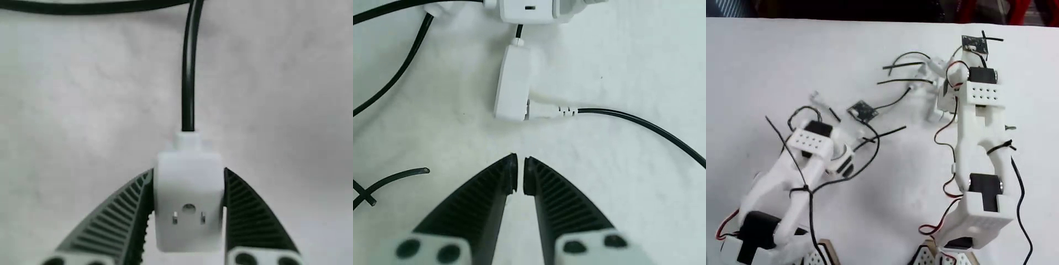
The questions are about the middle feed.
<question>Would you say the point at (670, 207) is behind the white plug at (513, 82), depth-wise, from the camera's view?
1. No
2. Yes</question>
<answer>2</answer>
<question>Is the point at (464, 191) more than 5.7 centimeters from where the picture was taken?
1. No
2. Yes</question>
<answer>2</answer>
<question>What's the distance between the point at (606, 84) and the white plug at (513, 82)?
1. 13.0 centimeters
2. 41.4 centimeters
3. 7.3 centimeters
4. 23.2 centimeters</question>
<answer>3</answer>
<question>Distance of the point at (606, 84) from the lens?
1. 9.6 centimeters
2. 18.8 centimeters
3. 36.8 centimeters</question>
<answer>2</answer>
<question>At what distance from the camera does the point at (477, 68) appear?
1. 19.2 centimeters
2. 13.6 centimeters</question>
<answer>1</answer>
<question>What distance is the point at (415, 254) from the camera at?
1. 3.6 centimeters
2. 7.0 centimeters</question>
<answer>2</answer>
